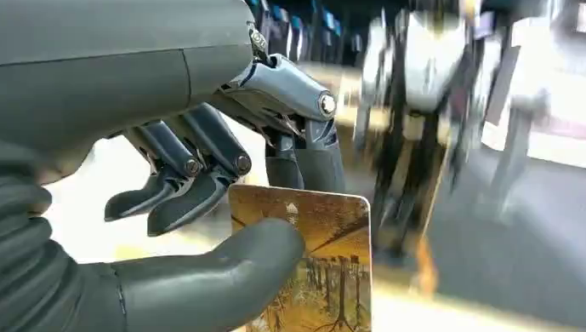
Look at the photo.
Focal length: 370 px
how far away is the point at (140, 168) from the camera in this shot
(in meters)
The camera is separated from the point at (140, 168) by 0.54 metres.

Work out how far the point at (76, 249) is from the point at (140, 168). (in meters)
Straight-line distance, the point at (76, 249) to the point at (140, 168): 0.14 metres.

depth from camera for the point at (76, 249)
(in meters)
Looking through the camera, the point at (76, 249) is about 0.46 metres away.

